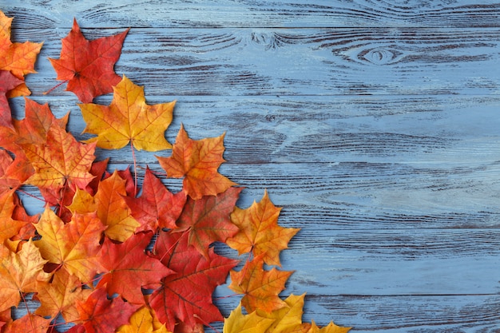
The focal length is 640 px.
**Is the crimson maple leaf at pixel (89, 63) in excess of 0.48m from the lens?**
yes

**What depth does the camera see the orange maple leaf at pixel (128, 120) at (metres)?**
Estimated at 0.784m.

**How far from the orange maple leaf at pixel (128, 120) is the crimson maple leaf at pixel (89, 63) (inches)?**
I'd say 3.4in.

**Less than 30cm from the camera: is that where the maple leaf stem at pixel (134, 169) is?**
no

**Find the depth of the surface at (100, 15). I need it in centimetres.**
About 80.5cm.

